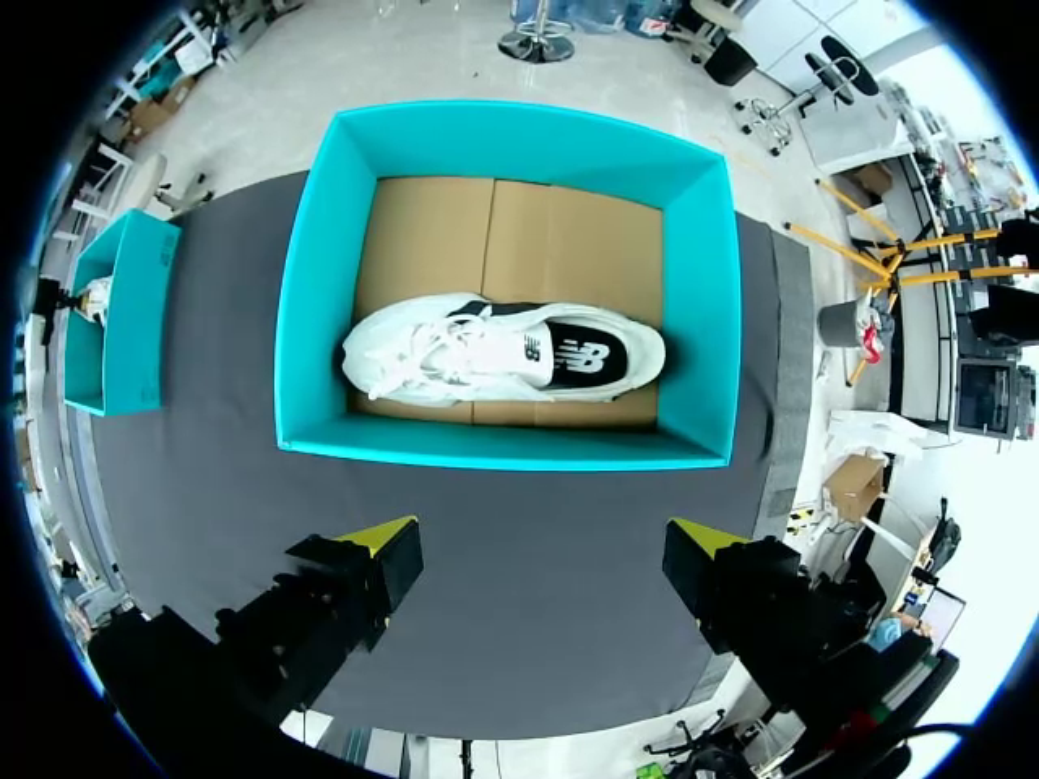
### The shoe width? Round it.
8 centimeters.

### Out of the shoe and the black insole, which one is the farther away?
The black insole.

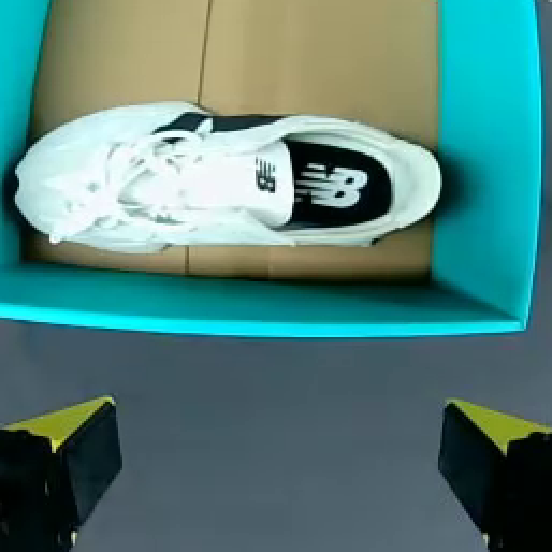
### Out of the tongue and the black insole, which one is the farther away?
The black insole.

